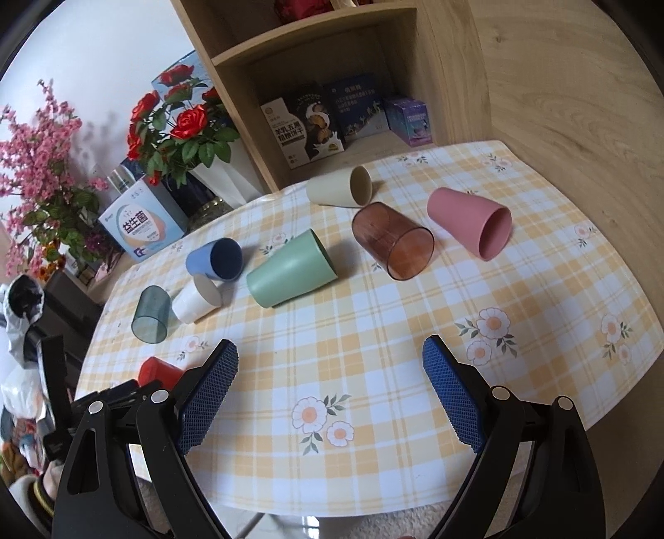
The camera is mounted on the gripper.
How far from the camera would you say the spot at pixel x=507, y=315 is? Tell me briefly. 8.8 inches or so.
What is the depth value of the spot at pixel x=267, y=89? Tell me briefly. 25.2 inches from the camera.
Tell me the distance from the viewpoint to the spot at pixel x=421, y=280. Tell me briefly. Around 11.6 inches.
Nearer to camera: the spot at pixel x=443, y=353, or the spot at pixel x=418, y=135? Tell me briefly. That's the spot at pixel x=443, y=353.
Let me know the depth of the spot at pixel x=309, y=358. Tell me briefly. Depth: 10.9 inches.
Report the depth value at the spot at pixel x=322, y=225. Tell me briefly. Maybe 17.0 inches.
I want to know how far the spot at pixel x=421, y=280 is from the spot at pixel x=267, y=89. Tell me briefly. My estimate is 29.6 inches.
